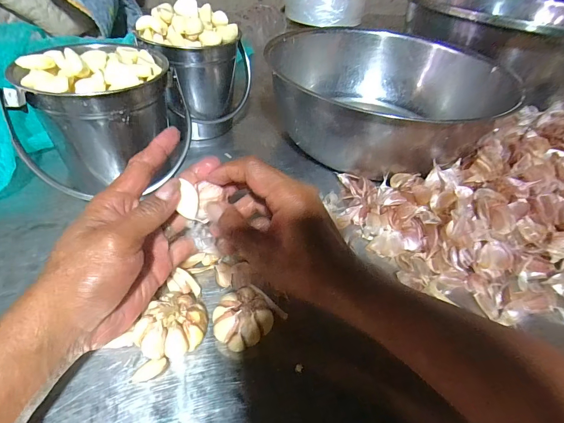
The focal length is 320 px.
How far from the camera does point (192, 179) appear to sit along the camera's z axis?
0.842 ft

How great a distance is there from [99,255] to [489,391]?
0.846 ft

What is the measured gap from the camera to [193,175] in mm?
259

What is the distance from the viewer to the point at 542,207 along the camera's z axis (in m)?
0.320

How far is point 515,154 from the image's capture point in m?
0.371

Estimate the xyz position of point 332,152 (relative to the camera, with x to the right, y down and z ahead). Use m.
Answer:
(0.066, -0.078, 0.417)

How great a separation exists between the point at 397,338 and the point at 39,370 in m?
0.222

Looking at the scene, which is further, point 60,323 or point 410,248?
point 410,248

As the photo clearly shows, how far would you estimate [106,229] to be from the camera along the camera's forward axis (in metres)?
0.200

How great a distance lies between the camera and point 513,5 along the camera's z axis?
0.692 m

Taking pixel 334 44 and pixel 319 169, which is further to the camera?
pixel 334 44

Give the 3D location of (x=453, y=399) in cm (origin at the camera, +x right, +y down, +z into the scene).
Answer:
(11.8, 12.9, 21.7)

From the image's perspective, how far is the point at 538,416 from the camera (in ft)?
0.618

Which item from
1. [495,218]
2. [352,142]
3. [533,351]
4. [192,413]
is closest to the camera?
[533,351]

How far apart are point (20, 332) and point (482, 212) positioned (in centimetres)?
37.3

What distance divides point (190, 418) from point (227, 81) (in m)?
0.395

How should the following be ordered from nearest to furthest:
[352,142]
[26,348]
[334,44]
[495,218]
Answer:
[26,348], [495,218], [352,142], [334,44]

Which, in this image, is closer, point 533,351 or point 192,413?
point 533,351

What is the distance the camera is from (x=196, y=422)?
217 mm

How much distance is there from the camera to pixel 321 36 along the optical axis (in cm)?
52.2

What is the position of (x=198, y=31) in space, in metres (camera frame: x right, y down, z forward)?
(-0.098, -0.213, 0.373)

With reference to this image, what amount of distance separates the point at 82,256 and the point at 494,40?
68.7 centimetres

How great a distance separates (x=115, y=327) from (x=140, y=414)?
63 mm
